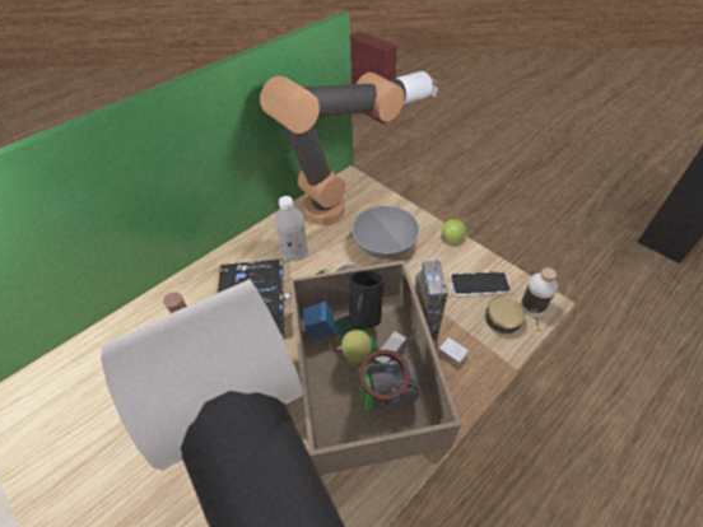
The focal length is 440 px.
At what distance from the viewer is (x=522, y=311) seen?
994mm

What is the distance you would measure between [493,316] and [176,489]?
727 millimetres

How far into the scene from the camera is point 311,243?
1199 mm

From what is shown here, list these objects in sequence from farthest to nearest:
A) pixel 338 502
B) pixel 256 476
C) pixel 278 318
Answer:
pixel 278 318 → pixel 338 502 → pixel 256 476

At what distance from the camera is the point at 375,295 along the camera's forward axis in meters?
0.913

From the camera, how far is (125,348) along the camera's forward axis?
0.239 m

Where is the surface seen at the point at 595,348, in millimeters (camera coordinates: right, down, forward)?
(935, 326, 1672)

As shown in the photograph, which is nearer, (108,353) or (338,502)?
(108,353)

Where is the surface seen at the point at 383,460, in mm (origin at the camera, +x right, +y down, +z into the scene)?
(60, 367, 814)

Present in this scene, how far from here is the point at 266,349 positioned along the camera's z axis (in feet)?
0.803

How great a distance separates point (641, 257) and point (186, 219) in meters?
1.916

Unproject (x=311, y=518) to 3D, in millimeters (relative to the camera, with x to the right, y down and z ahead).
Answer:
(-20, 128, 219)

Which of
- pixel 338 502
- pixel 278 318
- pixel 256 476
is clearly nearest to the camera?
pixel 256 476

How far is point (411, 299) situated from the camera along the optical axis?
944 mm

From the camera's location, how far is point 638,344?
1.677m

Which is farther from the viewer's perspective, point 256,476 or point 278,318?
point 278,318

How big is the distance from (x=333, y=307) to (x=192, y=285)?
14.26 inches

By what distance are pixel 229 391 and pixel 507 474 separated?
141.6 centimetres

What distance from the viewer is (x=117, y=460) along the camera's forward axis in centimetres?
84.2

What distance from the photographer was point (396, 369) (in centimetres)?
85.2

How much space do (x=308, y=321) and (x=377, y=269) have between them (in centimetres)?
19.1

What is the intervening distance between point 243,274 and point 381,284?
38.6 cm
